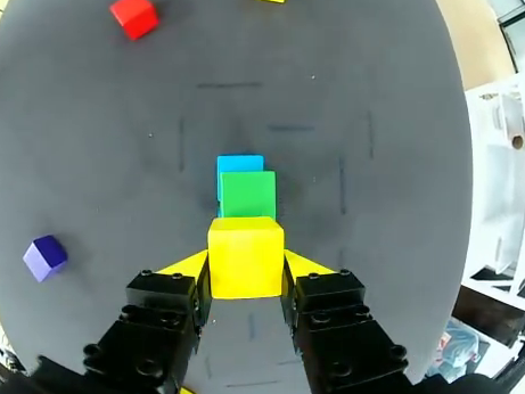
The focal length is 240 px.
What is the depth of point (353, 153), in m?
0.190
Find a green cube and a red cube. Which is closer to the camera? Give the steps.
Green cube: at (248, 191), depth ~ 12.2 cm
Red cube: at (134, 11), depth ~ 14.9 cm
Comparison: 12.2 < 14.9
Answer: green cube
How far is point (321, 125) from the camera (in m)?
0.188
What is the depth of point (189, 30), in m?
0.181
